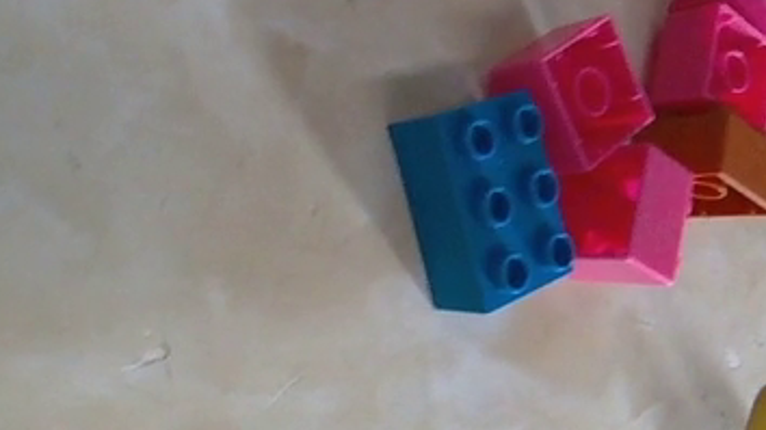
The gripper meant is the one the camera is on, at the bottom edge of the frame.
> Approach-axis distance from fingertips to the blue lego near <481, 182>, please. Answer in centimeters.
10.2
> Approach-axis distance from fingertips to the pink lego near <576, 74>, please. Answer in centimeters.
13.2
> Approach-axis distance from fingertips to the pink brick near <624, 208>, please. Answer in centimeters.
11.0
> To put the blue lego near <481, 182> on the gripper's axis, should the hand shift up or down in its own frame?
down
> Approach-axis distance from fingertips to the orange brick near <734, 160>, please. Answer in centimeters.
13.6
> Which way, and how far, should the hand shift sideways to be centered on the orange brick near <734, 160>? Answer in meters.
0.114 right
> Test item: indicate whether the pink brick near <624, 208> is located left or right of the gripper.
right
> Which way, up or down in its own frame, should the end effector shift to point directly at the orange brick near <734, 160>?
down
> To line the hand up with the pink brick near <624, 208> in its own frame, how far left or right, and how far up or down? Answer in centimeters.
7.5 right, 4.2 down
